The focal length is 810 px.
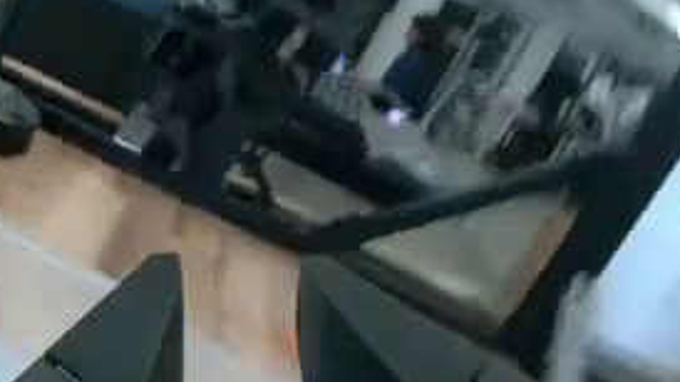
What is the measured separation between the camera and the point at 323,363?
0.094 m

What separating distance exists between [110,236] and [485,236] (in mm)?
446

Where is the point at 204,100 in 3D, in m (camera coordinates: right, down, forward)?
(-0.099, -0.066, 0.582)

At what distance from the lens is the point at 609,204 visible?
29.99 inches

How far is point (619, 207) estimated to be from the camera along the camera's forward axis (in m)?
0.758

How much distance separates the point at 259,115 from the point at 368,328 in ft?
1.646

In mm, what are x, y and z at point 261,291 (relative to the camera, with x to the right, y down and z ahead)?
(-49, 62, 499)

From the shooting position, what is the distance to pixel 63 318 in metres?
0.360

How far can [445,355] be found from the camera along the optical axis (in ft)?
0.259

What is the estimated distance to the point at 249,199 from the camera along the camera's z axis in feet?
1.988

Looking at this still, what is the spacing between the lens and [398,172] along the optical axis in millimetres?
794

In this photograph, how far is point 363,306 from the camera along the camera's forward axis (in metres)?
0.091

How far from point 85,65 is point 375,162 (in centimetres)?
29.2

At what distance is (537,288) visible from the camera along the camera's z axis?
0.778 m

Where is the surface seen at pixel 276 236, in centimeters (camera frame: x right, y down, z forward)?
(-4.7, 3.2, 58.0)

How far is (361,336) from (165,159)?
0.527 metres
